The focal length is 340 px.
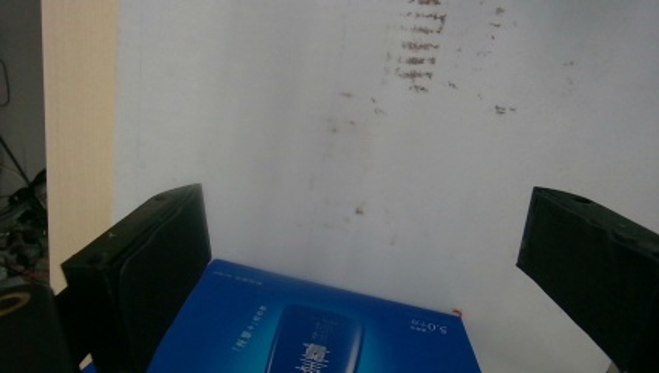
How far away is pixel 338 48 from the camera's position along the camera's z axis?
0.278 m

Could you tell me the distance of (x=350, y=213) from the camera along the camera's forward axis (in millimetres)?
307

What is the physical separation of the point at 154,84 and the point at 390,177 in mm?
230

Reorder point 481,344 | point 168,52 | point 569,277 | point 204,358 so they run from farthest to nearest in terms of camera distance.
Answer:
point 481,344, point 168,52, point 204,358, point 569,277

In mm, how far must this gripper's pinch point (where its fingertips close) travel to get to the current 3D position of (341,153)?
187

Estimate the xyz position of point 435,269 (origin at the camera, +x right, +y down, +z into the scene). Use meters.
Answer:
(0.097, 0.076, 0.308)

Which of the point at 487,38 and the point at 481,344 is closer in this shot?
the point at 487,38

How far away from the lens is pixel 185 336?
0.229 meters

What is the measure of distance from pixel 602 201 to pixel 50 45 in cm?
52.9

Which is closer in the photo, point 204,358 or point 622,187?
point 204,358

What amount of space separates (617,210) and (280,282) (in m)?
0.295

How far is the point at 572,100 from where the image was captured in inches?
10.38

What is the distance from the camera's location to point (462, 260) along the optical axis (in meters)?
0.303

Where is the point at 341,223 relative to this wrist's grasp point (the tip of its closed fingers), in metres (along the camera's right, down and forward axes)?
(0.001, 0.026, 0.197)

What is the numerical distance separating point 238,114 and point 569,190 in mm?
290

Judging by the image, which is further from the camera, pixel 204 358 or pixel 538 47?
pixel 538 47

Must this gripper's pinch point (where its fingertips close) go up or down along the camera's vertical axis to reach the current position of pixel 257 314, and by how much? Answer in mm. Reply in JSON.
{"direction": "down", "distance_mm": 93}

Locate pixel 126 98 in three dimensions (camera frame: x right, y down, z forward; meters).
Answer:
(-0.189, -0.082, 0.313)

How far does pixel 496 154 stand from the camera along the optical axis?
0.280 m

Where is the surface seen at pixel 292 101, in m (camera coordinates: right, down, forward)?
(-0.032, -0.074, 0.293)

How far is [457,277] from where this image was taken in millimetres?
307

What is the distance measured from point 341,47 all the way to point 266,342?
0.234 meters

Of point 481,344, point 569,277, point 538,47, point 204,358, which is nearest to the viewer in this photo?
point 569,277

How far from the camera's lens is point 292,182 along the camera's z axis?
0.308 metres

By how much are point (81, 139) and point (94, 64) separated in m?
0.079

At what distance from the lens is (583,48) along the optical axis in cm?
25.5

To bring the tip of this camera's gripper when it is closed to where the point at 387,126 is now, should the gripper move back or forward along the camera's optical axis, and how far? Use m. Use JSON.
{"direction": "forward", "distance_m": 0.173}
